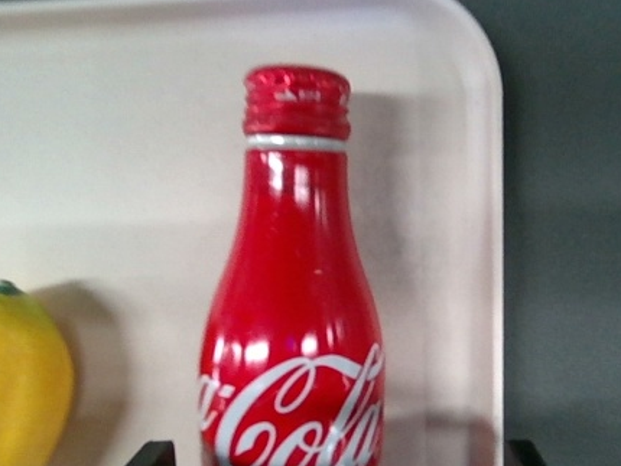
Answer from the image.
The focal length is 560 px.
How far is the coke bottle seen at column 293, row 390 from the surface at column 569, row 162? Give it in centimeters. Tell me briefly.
Looks like 11.1 centimetres.
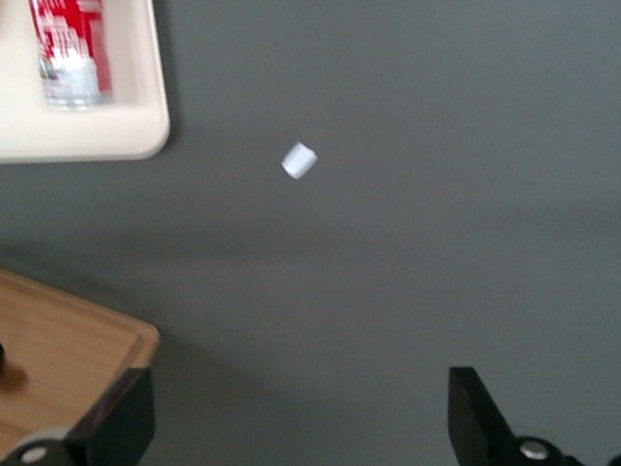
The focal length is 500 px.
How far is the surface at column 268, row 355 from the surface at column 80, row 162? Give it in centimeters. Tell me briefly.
Looks like 27.2 centimetres.
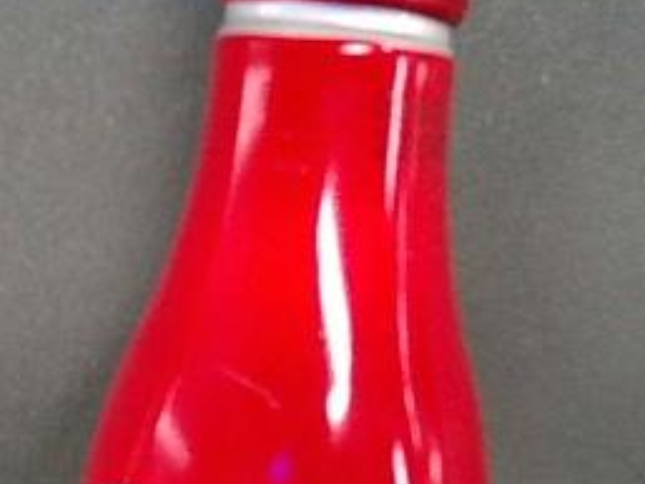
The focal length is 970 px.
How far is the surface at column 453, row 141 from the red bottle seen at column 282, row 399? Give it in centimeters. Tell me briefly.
Looks like 5.6 centimetres.
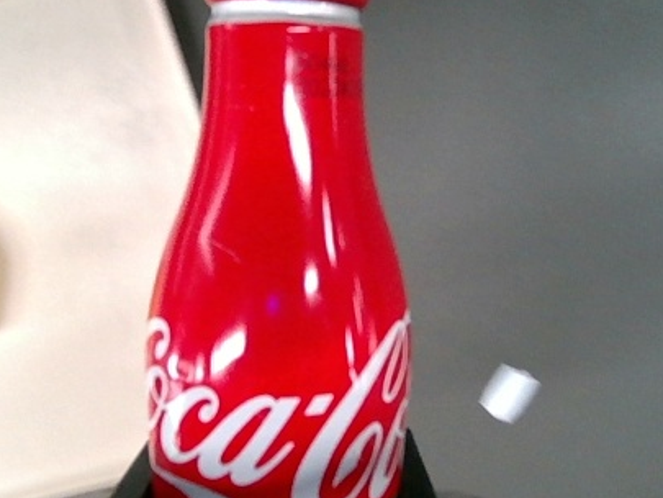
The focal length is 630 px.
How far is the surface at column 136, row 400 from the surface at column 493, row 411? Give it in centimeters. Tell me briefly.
Looks like 19.7 centimetres.
